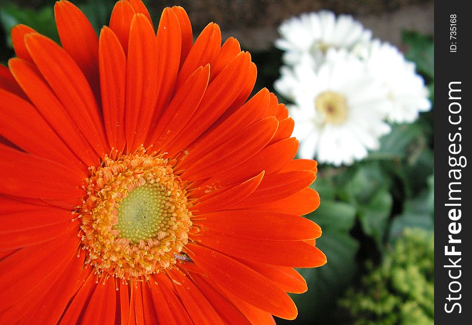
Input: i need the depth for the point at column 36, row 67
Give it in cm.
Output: 13.5 cm
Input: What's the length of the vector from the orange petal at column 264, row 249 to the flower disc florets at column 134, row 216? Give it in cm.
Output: 3.4 cm
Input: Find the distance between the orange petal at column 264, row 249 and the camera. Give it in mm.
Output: 157 mm
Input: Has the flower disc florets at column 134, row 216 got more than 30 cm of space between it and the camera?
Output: no
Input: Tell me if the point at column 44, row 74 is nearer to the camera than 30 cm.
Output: yes
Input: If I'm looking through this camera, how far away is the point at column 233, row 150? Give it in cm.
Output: 15.5 cm
